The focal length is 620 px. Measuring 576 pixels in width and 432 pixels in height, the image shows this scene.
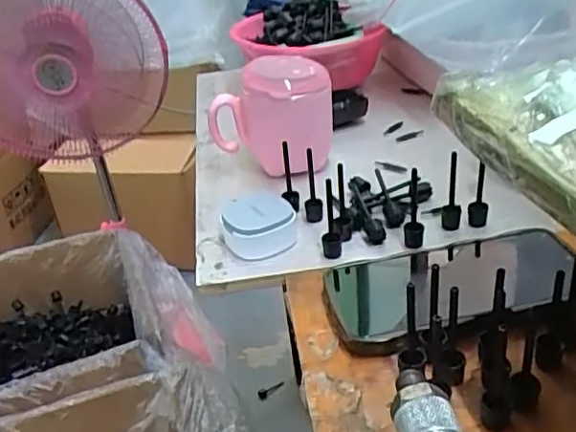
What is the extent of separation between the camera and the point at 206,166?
1.972 feet

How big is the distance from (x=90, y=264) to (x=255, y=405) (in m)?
0.456

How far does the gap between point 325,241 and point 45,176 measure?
1.345 m

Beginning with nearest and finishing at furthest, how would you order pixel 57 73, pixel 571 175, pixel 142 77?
pixel 571 175 < pixel 57 73 < pixel 142 77

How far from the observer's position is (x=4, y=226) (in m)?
1.761

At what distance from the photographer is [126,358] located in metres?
0.777

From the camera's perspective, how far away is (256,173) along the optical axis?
587 millimetres

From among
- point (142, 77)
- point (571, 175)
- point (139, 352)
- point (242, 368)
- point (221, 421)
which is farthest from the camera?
point (242, 368)

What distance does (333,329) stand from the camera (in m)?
0.390

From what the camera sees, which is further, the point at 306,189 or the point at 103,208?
the point at 103,208

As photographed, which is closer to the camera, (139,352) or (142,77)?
(139,352)

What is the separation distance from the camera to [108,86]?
3.503 ft

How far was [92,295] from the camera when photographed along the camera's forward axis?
107.8 cm

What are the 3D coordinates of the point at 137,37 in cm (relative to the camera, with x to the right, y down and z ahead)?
(-23.2, -27.5, 95.2)

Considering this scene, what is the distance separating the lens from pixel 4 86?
961mm

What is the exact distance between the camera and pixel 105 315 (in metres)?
1.079

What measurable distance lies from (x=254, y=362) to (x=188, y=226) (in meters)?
0.389

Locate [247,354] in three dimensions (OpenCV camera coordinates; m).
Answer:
(-0.091, 0.309, 1.381)

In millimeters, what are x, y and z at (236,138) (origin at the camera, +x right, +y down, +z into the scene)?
(-48, -72, 574)

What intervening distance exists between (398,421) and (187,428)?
1.670 feet

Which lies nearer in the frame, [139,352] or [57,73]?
[139,352]

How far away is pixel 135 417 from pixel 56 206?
1095 mm

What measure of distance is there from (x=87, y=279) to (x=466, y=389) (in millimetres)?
847
